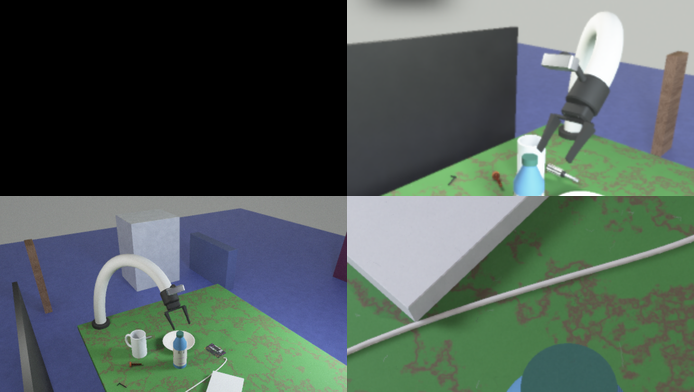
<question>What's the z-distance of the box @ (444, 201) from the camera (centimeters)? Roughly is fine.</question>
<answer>38 cm</answer>
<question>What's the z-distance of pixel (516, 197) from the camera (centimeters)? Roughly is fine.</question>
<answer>38 cm</answer>
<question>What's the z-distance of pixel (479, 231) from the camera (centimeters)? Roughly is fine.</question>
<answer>36 cm</answer>
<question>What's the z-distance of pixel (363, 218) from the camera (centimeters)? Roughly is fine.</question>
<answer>38 cm</answer>
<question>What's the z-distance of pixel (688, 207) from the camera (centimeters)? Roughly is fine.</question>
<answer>39 cm</answer>
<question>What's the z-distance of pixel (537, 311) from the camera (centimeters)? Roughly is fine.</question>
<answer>35 cm</answer>
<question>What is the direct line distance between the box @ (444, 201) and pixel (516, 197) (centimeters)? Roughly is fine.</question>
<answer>5 cm</answer>
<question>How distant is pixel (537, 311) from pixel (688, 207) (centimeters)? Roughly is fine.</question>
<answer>14 cm</answer>
